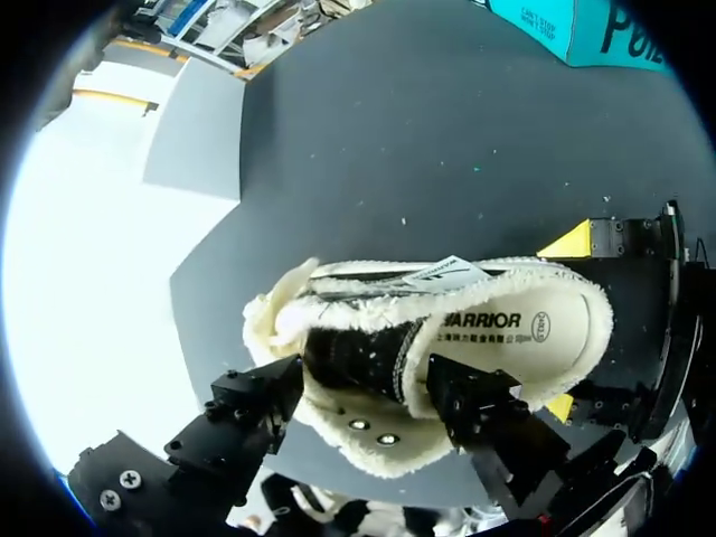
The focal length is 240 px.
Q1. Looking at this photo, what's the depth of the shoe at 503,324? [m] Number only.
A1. 0.120

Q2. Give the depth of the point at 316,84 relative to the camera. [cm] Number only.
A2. 21.6

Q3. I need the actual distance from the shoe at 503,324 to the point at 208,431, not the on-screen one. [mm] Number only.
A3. 148

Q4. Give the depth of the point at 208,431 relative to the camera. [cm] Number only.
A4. 4.6

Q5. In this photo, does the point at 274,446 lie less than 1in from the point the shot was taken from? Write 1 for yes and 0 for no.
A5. 0

